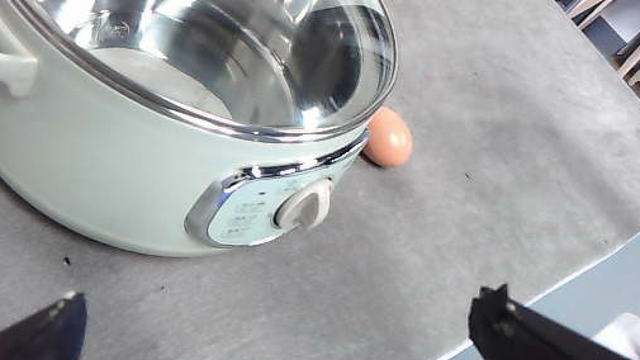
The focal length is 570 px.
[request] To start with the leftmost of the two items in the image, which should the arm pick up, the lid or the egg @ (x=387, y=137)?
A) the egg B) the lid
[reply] B
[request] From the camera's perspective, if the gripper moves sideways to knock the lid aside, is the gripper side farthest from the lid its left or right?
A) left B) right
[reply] B
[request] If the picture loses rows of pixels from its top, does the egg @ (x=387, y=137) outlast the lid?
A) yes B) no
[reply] A
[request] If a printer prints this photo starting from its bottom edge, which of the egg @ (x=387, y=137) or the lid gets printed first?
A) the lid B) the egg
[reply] B
